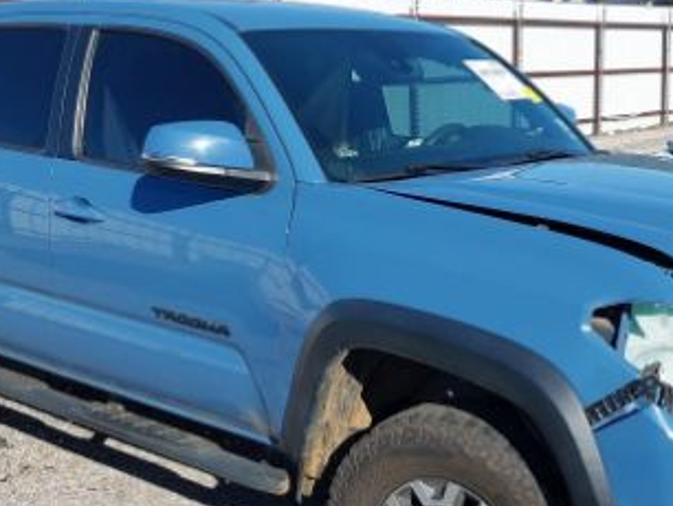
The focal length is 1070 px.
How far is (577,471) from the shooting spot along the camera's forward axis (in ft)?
8.43

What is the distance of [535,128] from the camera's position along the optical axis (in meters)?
4.11

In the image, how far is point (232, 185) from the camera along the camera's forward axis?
10.9 ft

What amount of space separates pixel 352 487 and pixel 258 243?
2.58ft

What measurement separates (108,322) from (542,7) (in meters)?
15.4

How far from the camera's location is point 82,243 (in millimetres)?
3796

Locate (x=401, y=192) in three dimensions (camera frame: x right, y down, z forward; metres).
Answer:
(0.19, -0.17, 3.14)

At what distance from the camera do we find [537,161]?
12.3ft

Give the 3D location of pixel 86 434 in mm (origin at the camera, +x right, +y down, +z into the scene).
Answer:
(-1215, 884, 5177)

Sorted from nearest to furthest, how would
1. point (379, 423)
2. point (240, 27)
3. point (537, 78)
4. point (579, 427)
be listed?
point (579, 427), point (379, 423), point (240, 27), point (537, 78)

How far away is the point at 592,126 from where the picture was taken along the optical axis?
18.9 metres

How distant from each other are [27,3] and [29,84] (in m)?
0.48

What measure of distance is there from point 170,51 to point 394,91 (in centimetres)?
79

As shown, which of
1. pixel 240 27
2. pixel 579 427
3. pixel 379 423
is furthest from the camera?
pixel 240 27

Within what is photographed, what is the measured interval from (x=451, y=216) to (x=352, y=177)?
46 centimetres

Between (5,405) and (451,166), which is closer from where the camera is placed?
(451,166)

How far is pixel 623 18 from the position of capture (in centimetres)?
1937

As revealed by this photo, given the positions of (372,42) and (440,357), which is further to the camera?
(372,42)

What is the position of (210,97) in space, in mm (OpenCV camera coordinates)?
(-421, -513, 3651)

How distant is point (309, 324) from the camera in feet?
10.2

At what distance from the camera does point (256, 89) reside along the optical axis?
11.4 feet

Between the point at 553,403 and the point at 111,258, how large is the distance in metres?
1.75

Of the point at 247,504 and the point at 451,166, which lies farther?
the point at 247,504
